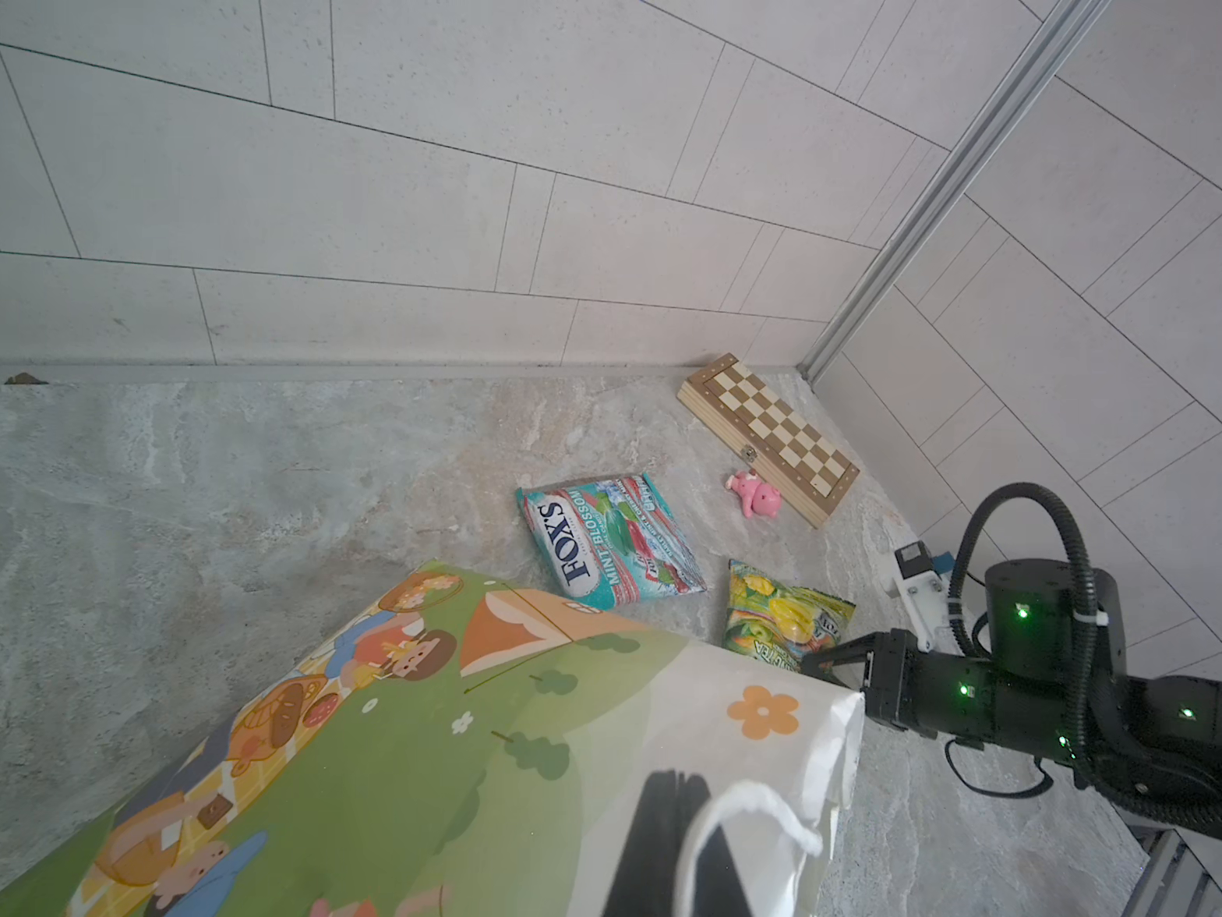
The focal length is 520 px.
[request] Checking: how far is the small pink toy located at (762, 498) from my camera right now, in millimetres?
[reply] 620 mm
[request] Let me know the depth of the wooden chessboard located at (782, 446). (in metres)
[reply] 0.674 m
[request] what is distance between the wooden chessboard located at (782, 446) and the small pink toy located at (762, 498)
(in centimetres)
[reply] 9.0 cm
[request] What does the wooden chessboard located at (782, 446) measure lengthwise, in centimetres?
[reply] 24.1 cm
